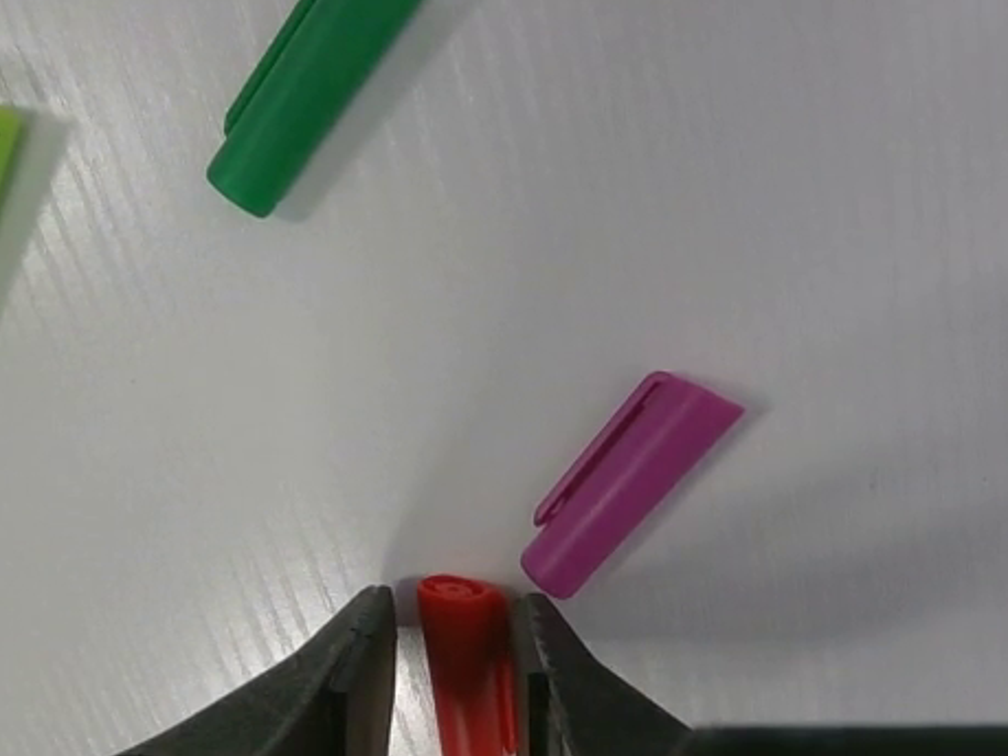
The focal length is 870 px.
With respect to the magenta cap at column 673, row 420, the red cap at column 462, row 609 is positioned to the left in the frame.
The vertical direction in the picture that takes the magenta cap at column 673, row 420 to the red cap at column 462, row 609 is down.
